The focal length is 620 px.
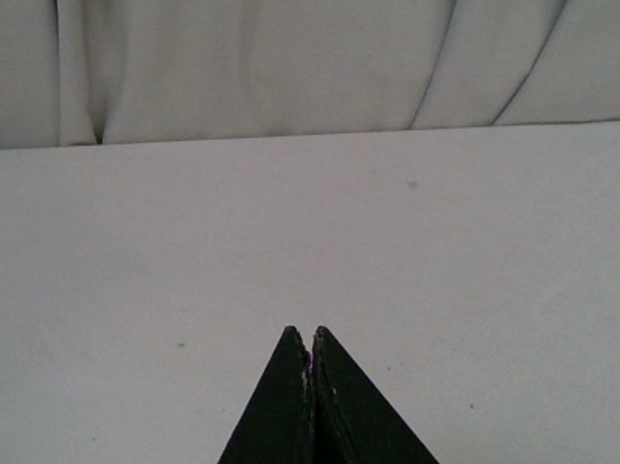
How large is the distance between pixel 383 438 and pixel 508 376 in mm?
296

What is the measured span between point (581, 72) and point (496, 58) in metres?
0.086

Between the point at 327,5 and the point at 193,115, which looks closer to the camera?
the point at 327,5

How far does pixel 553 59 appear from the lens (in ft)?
1.833

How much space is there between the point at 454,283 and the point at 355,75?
21.3 centimetres

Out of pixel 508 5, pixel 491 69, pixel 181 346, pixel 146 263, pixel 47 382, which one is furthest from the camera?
pixel 491 69

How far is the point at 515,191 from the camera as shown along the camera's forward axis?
510 mm

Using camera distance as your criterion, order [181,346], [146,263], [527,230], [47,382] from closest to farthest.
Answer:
[47,382] < [181,346] < [146,263] < [527,230]

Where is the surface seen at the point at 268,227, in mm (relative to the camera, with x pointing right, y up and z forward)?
(-31, 4, 447)

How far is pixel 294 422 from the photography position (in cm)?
7.6

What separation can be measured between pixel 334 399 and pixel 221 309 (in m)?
0.299

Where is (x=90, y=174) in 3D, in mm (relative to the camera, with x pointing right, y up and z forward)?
(-179, 47, 488)

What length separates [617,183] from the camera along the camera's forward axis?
0.530 m

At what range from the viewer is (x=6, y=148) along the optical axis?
20.03 inches

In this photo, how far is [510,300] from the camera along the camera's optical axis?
404 mm

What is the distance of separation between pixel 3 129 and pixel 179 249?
0.208m

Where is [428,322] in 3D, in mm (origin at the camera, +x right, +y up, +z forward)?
(69, -53, 380)

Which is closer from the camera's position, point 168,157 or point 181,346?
point 181,346

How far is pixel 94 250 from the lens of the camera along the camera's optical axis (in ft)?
1.342

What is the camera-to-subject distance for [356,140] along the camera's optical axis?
0.569 m

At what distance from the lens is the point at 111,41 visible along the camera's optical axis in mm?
467

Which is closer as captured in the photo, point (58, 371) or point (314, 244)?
point (58, 371)

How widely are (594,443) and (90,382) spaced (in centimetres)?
25.2
